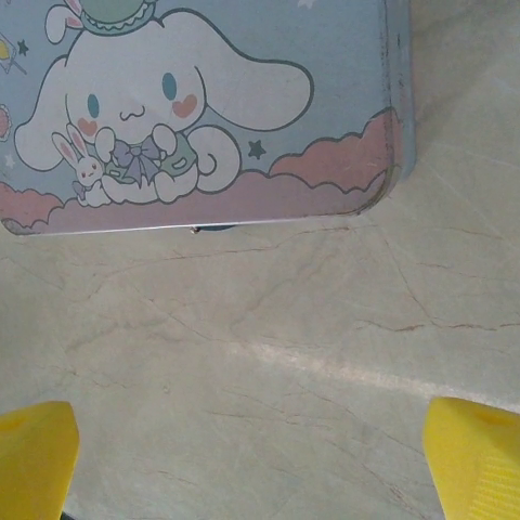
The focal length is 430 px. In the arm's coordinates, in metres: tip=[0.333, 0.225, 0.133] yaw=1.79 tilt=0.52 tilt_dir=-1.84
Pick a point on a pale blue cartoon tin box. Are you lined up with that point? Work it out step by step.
Pale blue cartoon tin box: at (130, 114)
Where the gripper would land: (365, 284)
Gap right in the image ≈ -0.067 m
Gap up in the image ≈ 0.072 m
Image right, in the arm's axes = (cos(yaw), sin(yaw)) = (cos(1.79), sin(1.79)) = (-0.217, 0.976)
Image up, in the arm's axes = (-sin(yaw), cos(yaw)) = (-0.976, -0.217)
Move = gap right * image right + gap up * image up = -0.067 * (-0.217, 0.976) + 0.072 * (-0.976, -0.217) = (-0.056, -0.081) m
New position = tip + move = (0.333, 0.225) + (-0.056, -0.081) = (0.277, 0.144) m
Distance to move = sqrt((-0.056)^2 + (-0.081)^2) = 0.098 m
Lined up (within 0.02 m)? 0.098 >= 0.02, so no
